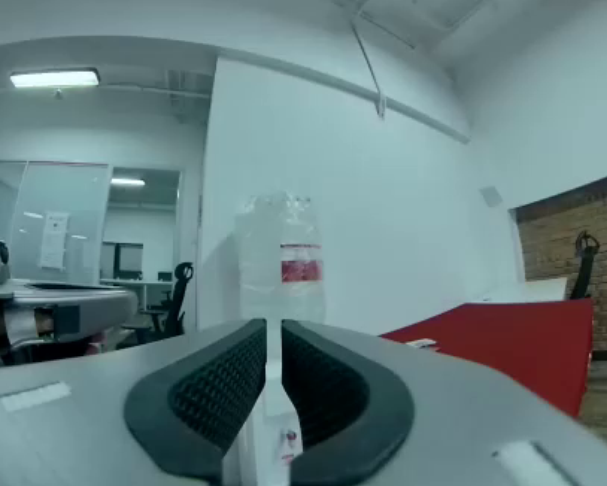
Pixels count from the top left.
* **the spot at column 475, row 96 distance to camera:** 153 cm
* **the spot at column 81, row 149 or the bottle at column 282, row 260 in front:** The bottle at column 282, row 260
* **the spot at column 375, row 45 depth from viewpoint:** 122 cm
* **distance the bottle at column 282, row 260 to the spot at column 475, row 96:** 229 cm
